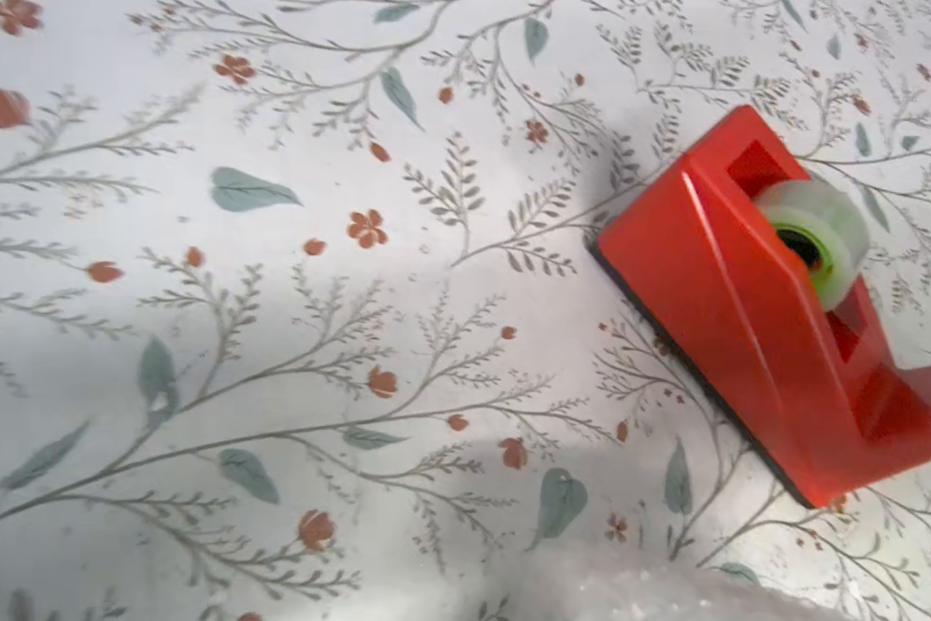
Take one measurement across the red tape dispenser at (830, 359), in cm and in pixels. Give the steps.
Physical span ≈ 14.5 cm
Opposite edges: (670, 165), (919, 467)
Span in pixels = √((919 − 670)² + (467 − 165)²) = 391 px
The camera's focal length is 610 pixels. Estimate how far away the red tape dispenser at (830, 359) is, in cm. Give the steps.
Distance = focal length × physical span ÷ span in pixels = 610 × 14.5 ÷ 391 = 22.6 cm
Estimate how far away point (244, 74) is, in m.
0.247
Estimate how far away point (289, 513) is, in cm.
19.4
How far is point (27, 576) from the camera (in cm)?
16.4
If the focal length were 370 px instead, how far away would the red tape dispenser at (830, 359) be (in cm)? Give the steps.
Distance = focal length × physical span ÷ span in pixels = 370 × 14.5 ÷ 391 = 13.7 cm
